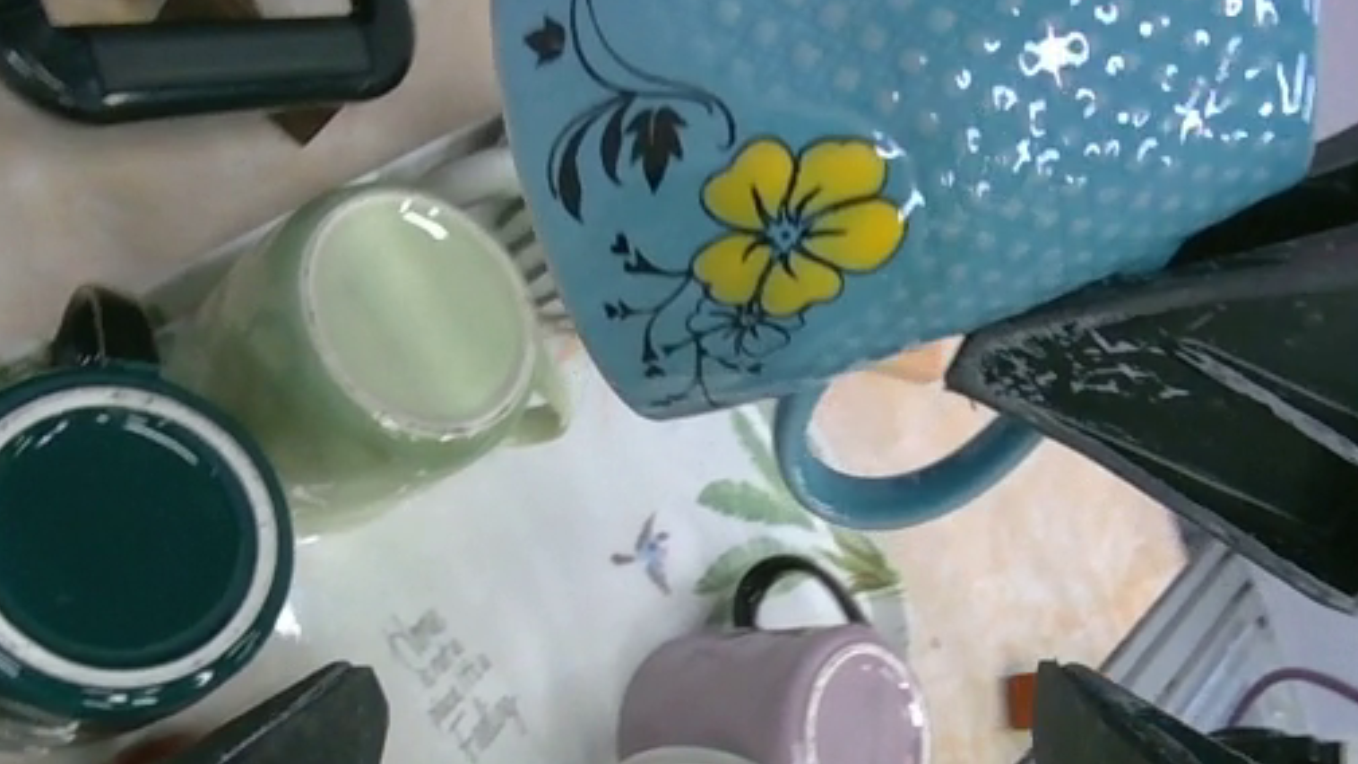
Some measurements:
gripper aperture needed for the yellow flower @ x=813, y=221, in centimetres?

About 2.3 cm

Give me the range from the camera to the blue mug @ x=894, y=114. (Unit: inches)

About 5.8 in

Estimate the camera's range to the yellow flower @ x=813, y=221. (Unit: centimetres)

About 15.5 cm

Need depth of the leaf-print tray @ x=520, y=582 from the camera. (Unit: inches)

About 16.9 in

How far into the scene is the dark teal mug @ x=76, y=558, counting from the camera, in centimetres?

About 25.4 cm

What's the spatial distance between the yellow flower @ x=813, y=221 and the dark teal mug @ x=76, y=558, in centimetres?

About 18.8 cm

